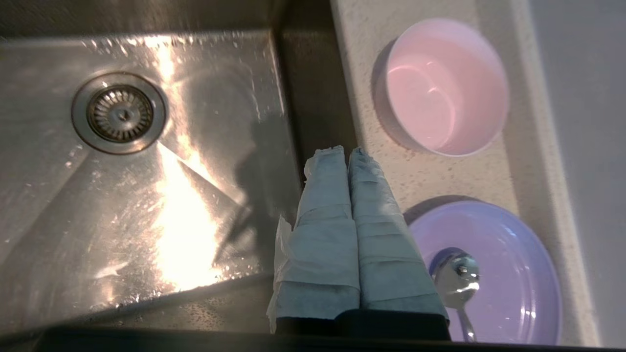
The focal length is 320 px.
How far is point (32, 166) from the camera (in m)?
0.41
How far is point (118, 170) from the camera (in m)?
0.44
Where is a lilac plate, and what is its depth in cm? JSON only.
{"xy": [508, 274], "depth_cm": 30.2}
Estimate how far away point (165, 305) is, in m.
0.43
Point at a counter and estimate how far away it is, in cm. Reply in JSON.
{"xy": [421, 176], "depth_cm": 30.5}
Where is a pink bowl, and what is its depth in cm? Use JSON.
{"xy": [443, 88], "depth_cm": 31.9}
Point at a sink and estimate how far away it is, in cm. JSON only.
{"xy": [146, 205], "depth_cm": 44.3}
